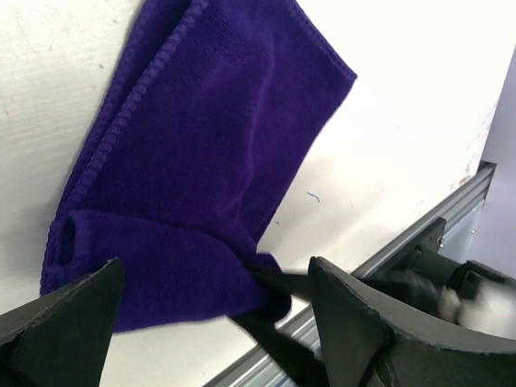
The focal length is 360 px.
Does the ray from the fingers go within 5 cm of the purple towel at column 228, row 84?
Yep.
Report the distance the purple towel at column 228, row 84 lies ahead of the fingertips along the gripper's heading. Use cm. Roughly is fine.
10
